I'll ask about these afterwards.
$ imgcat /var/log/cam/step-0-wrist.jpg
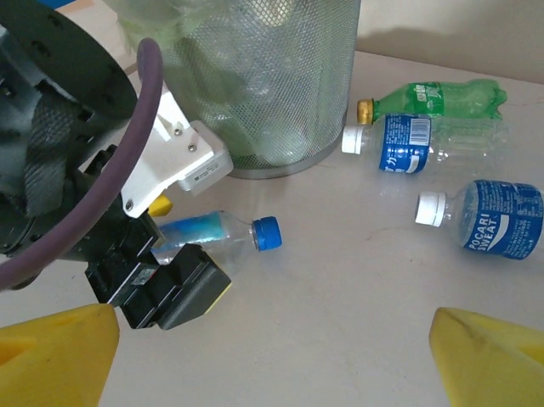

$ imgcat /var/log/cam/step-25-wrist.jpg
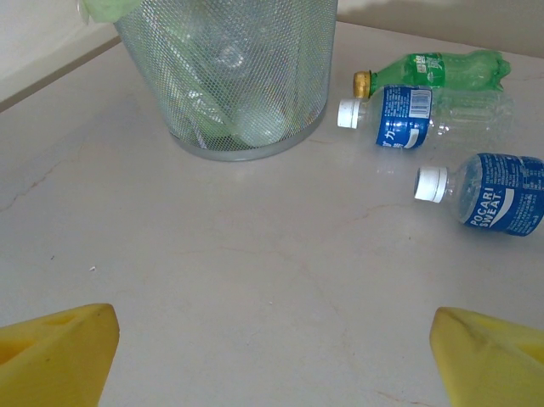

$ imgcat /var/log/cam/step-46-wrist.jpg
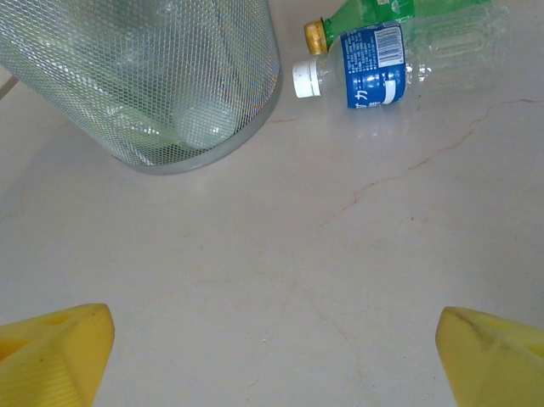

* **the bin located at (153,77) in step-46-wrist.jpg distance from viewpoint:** 242 millimeters
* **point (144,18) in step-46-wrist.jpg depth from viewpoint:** 204 millimeters
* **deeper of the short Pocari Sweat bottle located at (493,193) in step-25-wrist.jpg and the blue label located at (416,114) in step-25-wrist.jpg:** the blue label
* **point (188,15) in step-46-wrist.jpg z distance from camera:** 212 millimeters
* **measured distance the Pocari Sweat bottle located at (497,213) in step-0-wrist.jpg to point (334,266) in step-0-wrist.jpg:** 140 millimeters
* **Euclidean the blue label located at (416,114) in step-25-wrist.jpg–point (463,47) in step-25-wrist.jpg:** 258 millimeters
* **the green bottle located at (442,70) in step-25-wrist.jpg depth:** 353 millimeters
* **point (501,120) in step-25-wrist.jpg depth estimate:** 306 millimeters
